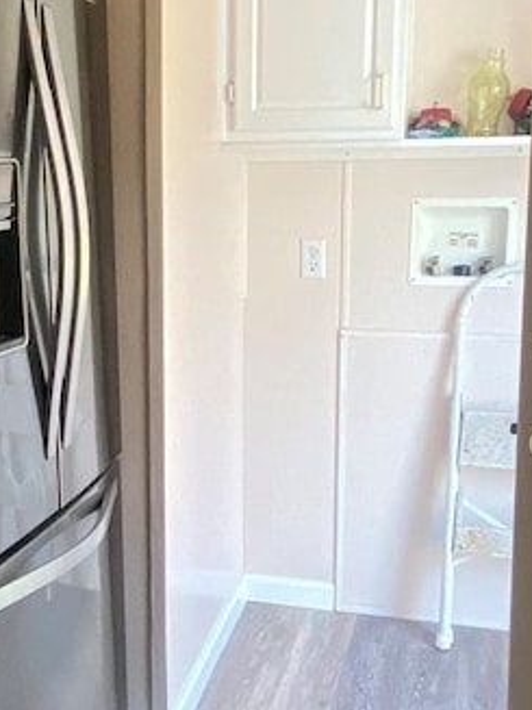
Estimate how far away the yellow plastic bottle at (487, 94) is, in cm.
302.1
